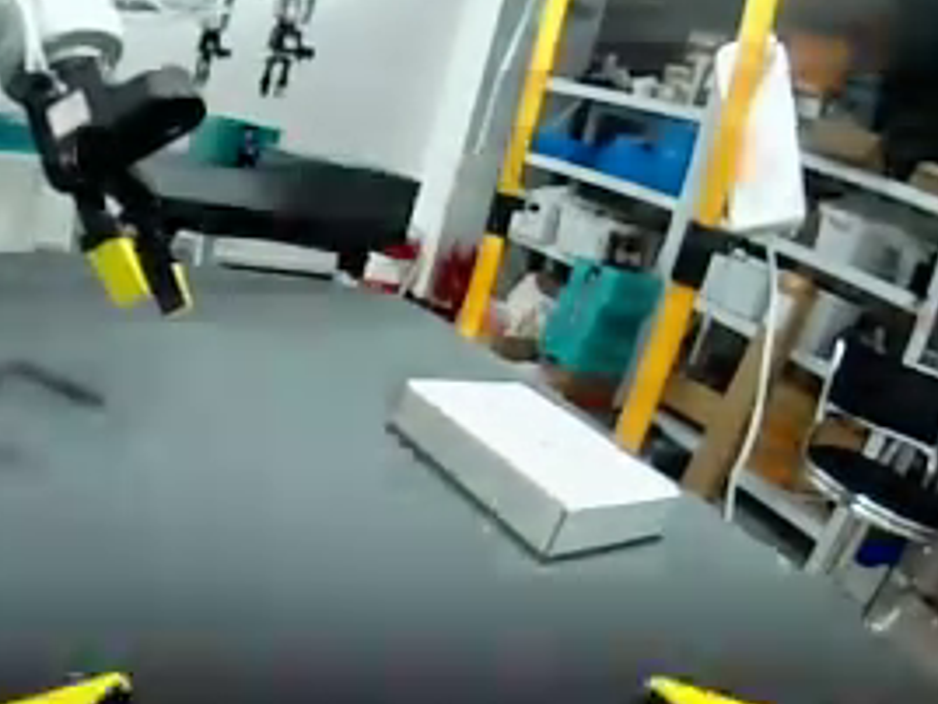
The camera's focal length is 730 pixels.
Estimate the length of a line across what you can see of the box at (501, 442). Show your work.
True size ~ 22.9 cm
Edges: (417, 379), (638, 545)
Size in pixels = sqrt((638 - 417)**2 + (545 - 379)**2) = 276 px
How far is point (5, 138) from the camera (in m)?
2.495
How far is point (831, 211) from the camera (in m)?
2.270
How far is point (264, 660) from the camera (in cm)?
33.5
